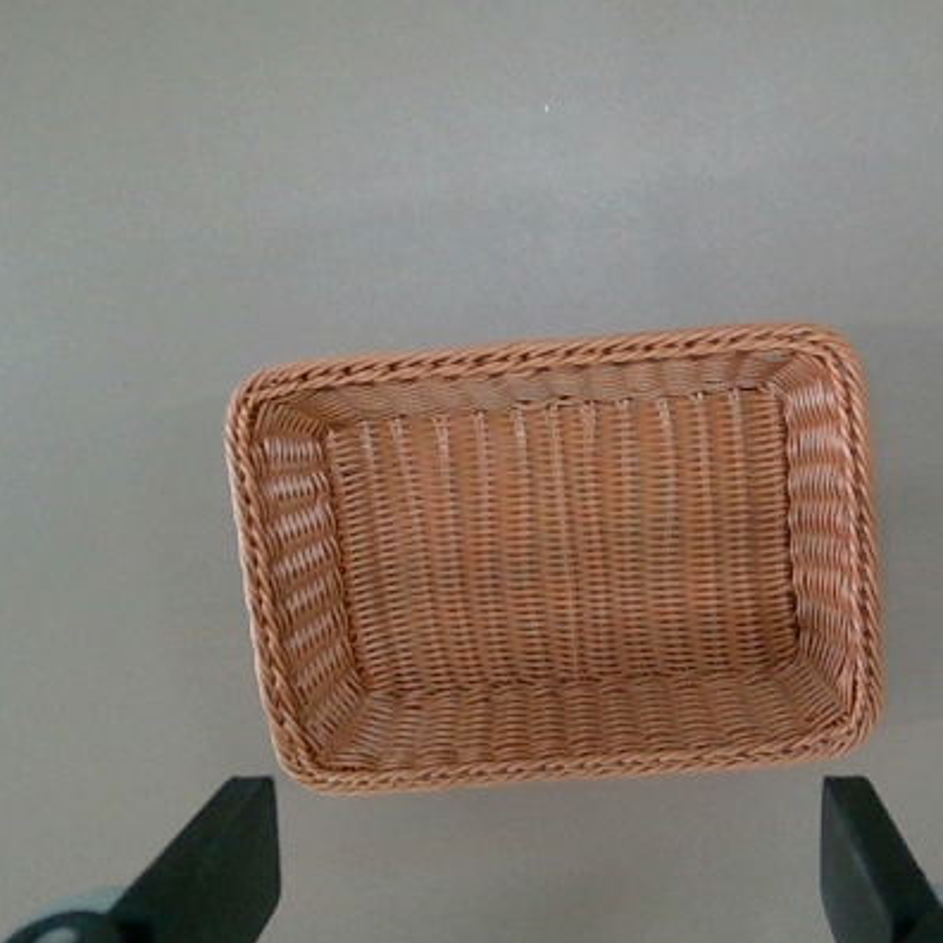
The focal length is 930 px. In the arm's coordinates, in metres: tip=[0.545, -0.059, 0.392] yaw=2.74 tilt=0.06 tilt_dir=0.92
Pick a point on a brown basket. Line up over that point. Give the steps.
Brown basket: pixel (572, 556)
Spot straight below the gripper: (603, 453)
Offset right in the picture ≈ -0.019 m
Offset up in the picture ≈ -0.062 m
Picture right, in the arm's axes = (cos(yaw), sin(yaw)) = (cos(2.74), sin(2.74)) = (-0.920, 0.391)
Picture up, in the arm's axes = (-sin(yaw), cos(yaw)) = (-0.391, -0.920)
Move = offset right × picture right + offset up × picture up = -0.019 × (-0.920, 0.391) + (-0.062) × (-0.391, -0.920) = (0.042, 0.050) m
Target = tip + move = (0.545, -0.059) + (0.042, 0.050) = (0.587, -0.009) m
Length of the move = √(0.042² + 0.050²) = 0.065 m
Already lined up (within 0.02 m)? 0.065 ≥ 0.02, so no
